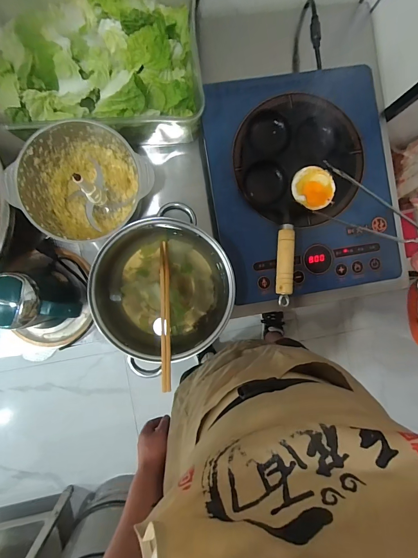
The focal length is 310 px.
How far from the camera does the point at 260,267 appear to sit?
547 mm

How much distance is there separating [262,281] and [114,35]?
46.4 centimetres

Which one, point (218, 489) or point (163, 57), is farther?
point (163, 57)

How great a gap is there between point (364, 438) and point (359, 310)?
52.01 inches

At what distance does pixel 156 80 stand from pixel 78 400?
146.9cm

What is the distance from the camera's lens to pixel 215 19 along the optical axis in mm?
623

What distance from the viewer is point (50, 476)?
4.742 feet

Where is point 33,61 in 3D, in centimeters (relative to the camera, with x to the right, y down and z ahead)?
(-27.4, -33.9, 47.8)

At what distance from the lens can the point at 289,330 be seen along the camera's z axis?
1.457 metres

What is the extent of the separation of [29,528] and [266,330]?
1.375 meters

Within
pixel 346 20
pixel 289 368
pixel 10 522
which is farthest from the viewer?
pixel 10 522

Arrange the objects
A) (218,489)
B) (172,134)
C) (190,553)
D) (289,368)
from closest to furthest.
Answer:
1. (190,553)
2. (218,489)
3. (289,368)
4. (172,134)

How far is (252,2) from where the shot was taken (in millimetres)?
606

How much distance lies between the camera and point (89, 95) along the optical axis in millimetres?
491

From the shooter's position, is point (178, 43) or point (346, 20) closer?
point (178, 43)

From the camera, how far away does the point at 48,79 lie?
489mm

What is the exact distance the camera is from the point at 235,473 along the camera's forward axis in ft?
0.895

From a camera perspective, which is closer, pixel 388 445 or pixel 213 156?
pixel 388 445

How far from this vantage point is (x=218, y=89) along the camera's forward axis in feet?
1.749

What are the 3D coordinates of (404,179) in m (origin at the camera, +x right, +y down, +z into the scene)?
(0.506, -0.256, 0.793)

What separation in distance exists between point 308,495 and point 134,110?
54.0cm

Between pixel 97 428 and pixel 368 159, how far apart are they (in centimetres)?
166.9

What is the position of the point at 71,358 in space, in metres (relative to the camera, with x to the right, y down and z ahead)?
(-0.621, 0.358, 1.381)
